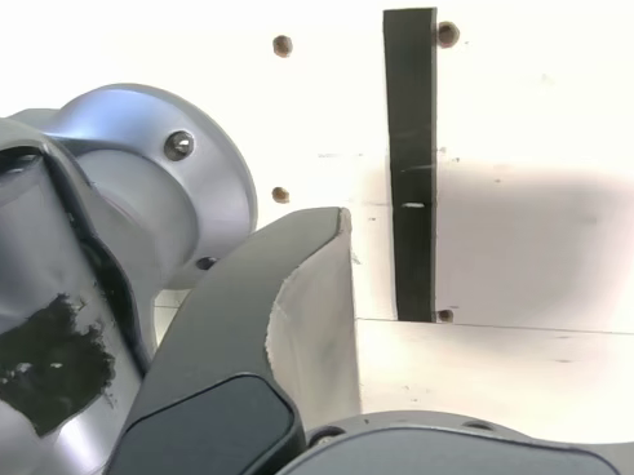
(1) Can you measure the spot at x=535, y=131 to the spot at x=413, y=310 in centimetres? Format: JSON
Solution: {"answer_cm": 10.8}
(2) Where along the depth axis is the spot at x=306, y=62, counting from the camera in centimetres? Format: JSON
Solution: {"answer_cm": 20.9}
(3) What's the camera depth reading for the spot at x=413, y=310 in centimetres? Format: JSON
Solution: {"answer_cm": 26.2}
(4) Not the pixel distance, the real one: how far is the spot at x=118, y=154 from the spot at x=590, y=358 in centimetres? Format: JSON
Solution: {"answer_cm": 24.9}
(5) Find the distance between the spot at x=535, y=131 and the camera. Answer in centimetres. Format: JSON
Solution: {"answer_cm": 20.2}
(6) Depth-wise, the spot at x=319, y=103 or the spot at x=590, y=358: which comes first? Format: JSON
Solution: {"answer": "spot at x=319, y=103"}
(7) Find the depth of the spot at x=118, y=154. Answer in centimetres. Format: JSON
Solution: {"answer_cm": 21.7}
